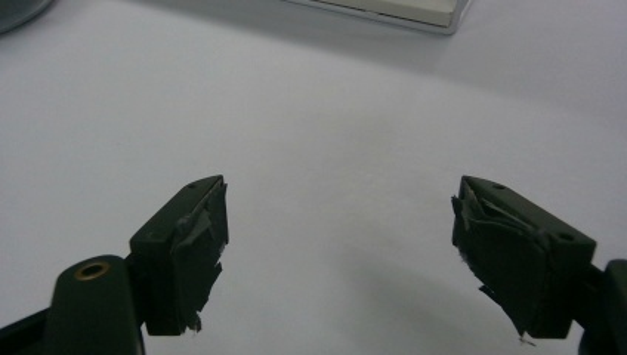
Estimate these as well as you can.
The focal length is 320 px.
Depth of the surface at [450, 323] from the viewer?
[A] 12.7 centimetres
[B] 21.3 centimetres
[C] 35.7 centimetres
A
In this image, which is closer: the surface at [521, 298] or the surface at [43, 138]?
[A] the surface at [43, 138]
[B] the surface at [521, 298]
B
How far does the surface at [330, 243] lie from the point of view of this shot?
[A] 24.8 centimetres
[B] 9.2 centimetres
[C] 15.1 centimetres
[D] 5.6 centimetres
C
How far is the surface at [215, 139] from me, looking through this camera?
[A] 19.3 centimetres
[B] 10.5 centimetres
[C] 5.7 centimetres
A
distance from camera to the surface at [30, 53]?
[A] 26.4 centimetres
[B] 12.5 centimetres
A
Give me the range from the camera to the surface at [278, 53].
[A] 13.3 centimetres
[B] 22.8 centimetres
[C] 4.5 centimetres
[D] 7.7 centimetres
B
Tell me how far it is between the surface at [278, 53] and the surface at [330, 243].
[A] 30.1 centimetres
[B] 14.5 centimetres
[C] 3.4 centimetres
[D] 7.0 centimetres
B
